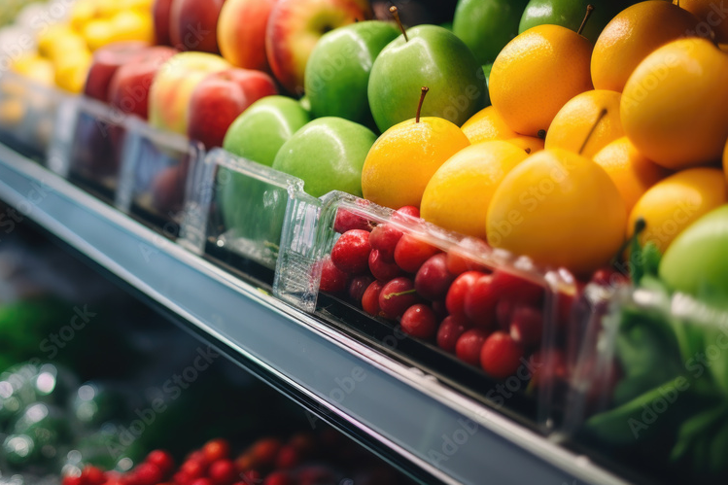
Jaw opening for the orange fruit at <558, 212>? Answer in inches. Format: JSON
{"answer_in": 2.8}

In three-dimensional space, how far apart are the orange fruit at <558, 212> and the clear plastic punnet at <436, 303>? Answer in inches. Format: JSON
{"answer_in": 3.3}

